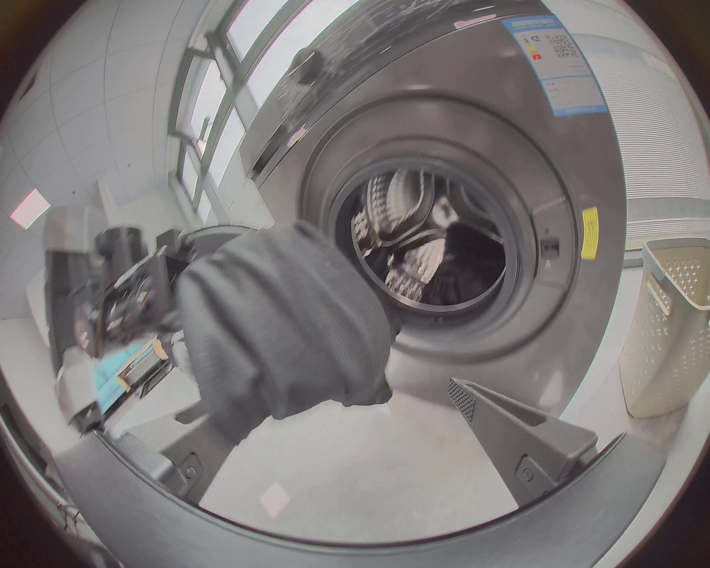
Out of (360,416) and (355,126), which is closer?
(355,126)

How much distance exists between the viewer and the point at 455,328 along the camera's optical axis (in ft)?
1.04

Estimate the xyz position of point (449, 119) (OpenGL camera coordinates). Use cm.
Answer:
(9.6, 16.7, -14.6)

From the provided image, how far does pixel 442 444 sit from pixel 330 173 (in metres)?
0.65

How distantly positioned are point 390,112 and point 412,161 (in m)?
0.06

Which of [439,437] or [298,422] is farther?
[298,422]

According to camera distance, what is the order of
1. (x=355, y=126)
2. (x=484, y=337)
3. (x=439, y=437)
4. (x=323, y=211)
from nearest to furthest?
(x=355, y=126), (x=484, y=337), (x=323, y=211), (x=439, y=437)

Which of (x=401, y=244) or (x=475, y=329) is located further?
(x=401, y=244)

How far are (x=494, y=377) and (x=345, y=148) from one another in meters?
0.46

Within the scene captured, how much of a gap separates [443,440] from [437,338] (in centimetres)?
32.1

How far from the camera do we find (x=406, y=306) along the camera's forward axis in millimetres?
424

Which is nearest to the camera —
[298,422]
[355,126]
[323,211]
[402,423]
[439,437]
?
[355,126]

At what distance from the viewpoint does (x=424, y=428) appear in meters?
0.44

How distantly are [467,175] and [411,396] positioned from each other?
59.2cm

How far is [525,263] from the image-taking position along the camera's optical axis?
0.18 m

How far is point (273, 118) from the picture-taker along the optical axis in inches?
9.76

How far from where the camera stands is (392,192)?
51.8 cm

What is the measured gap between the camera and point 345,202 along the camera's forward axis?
0.28m

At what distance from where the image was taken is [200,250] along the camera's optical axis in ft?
1.00

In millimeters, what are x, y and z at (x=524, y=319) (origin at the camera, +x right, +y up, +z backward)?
(236, -50, -212)

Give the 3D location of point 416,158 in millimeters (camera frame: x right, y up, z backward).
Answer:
(70, 143, -189)

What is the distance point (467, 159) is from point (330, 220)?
0.746 feet

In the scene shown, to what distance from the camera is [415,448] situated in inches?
15.70
